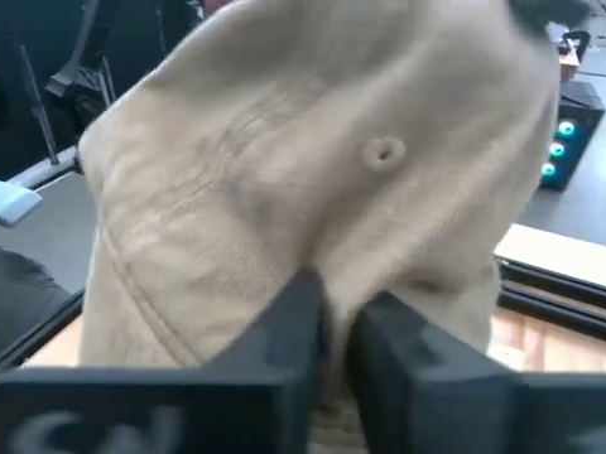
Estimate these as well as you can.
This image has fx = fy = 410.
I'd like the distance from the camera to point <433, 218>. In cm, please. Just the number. 9.5
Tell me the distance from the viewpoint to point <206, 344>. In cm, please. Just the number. 10.3
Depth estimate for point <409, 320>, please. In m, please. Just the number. 0.075
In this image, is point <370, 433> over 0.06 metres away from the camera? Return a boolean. true
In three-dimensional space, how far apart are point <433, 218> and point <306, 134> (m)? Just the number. 0.038
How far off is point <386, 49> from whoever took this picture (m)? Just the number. 0.101
